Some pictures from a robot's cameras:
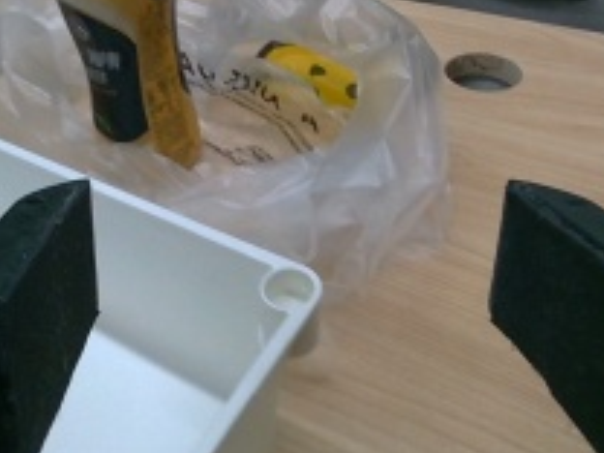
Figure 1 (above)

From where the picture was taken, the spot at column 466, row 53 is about 17.8 inches away.
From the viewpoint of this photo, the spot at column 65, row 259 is 3.3 inches away.
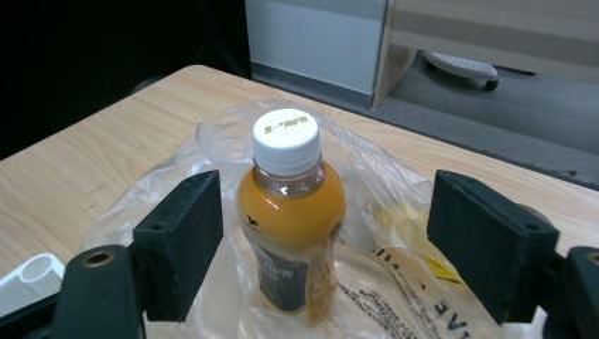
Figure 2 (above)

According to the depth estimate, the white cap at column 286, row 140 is 5.1 inches from the camera.
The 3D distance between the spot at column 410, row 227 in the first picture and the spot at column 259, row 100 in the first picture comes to 5.2 inches.
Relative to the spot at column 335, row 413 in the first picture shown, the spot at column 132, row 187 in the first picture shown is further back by 2.5 inches.
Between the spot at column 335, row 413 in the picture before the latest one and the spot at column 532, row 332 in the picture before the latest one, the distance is 6.8 inches.
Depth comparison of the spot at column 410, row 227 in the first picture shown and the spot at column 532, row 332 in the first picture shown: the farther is the spot at column 410, row 227 in the first picture shown.
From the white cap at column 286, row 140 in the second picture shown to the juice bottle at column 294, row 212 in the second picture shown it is 1.4 inches.
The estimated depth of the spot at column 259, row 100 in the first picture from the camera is 14.7 inches.
